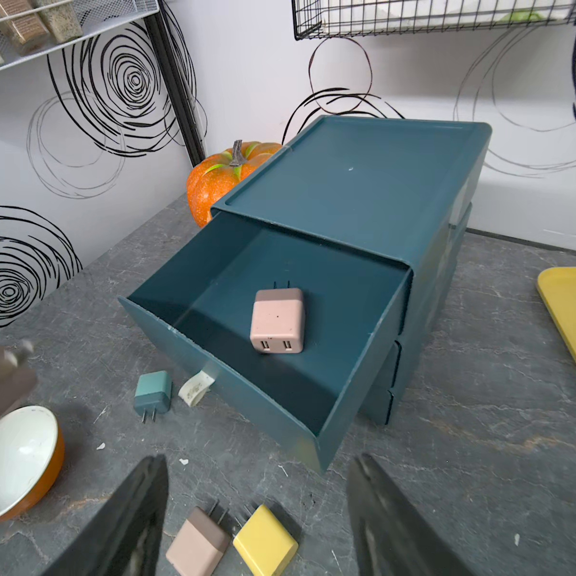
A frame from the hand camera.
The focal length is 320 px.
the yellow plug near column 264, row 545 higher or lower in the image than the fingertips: lower
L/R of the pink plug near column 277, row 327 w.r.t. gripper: right
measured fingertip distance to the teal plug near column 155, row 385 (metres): 0.362
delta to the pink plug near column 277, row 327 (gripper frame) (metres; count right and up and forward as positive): (0.014, -0.050, 0.148)
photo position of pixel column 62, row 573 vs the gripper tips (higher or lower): lower
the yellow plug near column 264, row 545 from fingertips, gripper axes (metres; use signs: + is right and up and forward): (0.006, -0.229, 0.097)
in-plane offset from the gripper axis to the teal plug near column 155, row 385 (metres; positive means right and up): (-0.135, -0.210)
